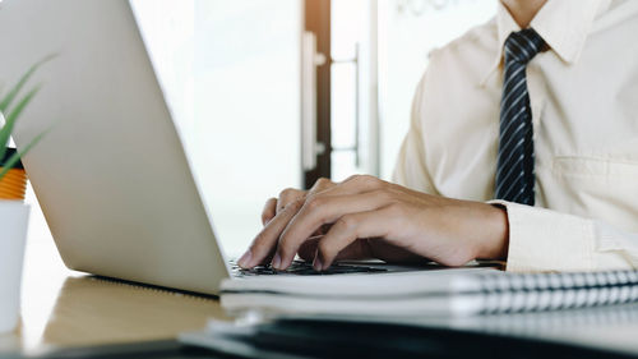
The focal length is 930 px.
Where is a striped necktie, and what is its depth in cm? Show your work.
Pixel: (517, 122)
Opposite edges: (513, 201), (521, 31)
Span in pixels = √((521 - 513)² + (201 - 31)²) = 170 px
Physical span ≈ 22.0 cm
Distance = focal length · physical span / span in pixels = 930 · 22.0 / 170 = 120.4 cm
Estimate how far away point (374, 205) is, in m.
0.866
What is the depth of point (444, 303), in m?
0.595
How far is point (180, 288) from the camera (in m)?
0.823
